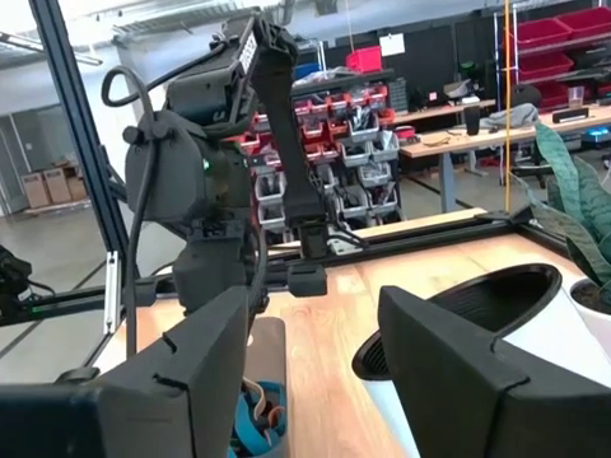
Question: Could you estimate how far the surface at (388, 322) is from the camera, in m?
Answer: It's about 0.100 m away.

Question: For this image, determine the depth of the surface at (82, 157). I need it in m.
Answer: The camera is 0.664 m from the surface at (82, 157).

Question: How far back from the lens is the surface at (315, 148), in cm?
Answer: Looks like 241.9 cm.

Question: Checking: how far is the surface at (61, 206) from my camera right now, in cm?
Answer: Roughly 495.3 cm from the viewpoint.

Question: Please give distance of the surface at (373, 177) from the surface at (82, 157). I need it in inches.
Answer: My estimate is 73.5 in.

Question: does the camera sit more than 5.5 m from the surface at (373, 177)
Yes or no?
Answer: no

